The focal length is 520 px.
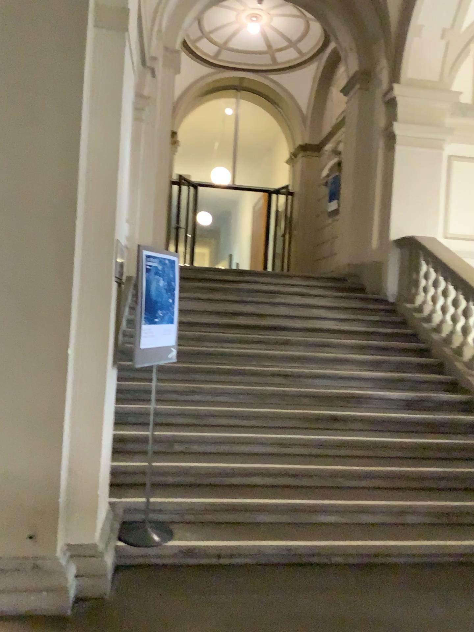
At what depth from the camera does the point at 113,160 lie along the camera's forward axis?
2965 millimetres

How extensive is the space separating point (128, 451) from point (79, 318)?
1.48m

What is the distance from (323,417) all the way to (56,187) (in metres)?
3.05

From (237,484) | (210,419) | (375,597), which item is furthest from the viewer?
(210,419)

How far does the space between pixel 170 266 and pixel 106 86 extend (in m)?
1.13

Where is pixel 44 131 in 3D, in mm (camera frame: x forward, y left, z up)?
(2717, 993, 924)

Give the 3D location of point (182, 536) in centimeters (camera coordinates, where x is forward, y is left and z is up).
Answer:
(334, 34, -145)

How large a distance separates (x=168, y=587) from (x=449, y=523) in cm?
203

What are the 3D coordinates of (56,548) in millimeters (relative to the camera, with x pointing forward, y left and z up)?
(2736, 935, -1247)

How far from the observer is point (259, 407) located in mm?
4684

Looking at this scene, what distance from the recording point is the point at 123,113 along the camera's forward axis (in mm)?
2996

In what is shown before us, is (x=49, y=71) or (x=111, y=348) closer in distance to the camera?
(x=49, y=71)

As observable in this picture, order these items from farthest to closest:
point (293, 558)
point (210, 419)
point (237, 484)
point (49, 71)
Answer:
point (210, 419) > point (237, 484) > point (293, 558) > point (49, 71)

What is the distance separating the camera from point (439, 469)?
4.20 m

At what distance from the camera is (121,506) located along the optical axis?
11.6 ft

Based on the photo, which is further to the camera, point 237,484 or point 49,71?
point 237,484

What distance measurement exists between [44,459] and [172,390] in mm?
2058

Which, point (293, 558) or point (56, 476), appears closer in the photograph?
point (56, 476)

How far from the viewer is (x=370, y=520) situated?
3.67 metres

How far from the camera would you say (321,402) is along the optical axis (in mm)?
4883

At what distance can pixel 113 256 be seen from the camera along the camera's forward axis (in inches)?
119

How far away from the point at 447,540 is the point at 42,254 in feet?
10.3

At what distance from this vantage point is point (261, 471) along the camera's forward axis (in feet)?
13.0
